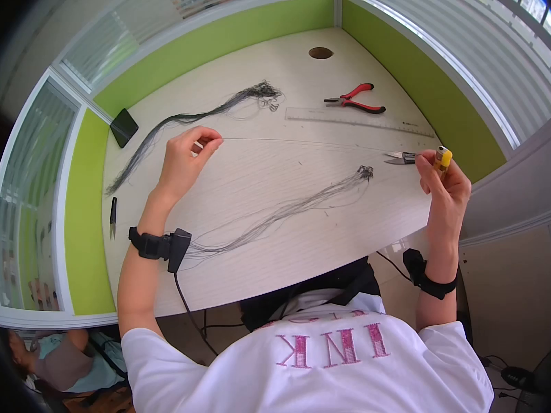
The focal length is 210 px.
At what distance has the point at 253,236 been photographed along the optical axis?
33.6cm

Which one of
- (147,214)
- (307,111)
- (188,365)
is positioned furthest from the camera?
(307,111)

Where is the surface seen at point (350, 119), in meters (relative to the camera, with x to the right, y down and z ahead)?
(0.140, -0.164, 0.359)

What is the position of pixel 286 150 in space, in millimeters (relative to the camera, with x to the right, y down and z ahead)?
(19, -98, 365)

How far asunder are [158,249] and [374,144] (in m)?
0.399

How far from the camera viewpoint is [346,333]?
215 mm

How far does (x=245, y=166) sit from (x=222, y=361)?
307 millimetres

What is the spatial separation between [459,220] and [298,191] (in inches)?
9.57

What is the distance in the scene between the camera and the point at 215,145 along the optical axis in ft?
0.987

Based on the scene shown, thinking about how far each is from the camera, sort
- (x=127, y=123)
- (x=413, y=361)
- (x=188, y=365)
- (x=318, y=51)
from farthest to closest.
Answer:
1. (x=127, y=123)
2. (x=318, y=51)
3. (x=188, y=365)
4. (x=413, y=361)

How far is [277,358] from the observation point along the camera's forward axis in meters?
0.195

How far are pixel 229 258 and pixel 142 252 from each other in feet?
0.460

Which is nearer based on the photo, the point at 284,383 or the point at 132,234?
the point at 284,383

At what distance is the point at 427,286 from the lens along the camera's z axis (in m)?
0.248

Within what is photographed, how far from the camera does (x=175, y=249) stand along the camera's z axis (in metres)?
0.302

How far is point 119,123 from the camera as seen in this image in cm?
48.2

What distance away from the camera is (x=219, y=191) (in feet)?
1.188

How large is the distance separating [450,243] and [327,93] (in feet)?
1.166

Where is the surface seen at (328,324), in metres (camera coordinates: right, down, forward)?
(0.067, 0.156, 0.240)

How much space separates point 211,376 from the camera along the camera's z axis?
0.171 metres

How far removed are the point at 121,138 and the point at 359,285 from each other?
0.746 m

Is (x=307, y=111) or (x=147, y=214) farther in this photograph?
(x=307, y=111)

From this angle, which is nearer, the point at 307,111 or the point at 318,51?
the point at 307,111
